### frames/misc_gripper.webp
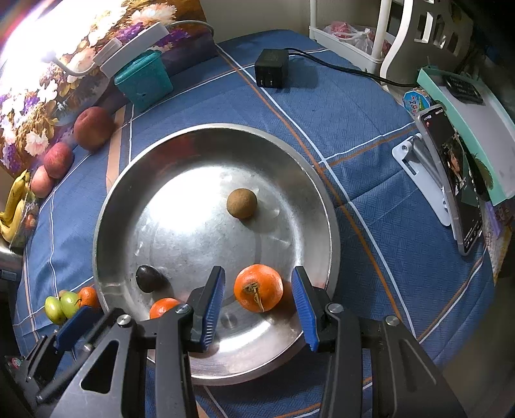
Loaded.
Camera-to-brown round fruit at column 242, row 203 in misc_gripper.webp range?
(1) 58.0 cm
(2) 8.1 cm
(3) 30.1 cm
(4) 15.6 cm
(4) 15.6 cm
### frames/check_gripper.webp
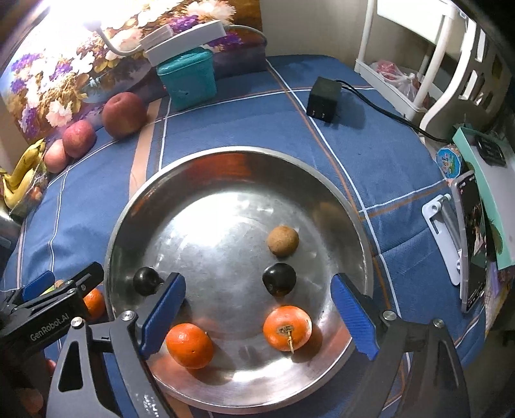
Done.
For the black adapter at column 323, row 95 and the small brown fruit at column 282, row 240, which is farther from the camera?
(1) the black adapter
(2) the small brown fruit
(1) the black adapter
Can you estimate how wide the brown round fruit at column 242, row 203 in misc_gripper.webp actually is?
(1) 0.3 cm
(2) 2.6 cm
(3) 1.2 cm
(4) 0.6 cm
(2) 2.6 cm
